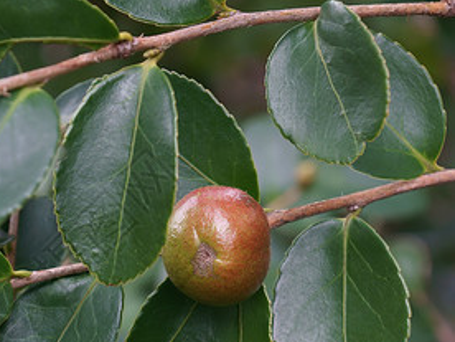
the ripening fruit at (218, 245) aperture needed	3.2 cm
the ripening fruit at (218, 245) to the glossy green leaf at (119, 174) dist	4.4 cm
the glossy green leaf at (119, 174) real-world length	6.2 cm
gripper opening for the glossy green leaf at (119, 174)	3.3 cm
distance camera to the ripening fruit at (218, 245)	42.2 cm
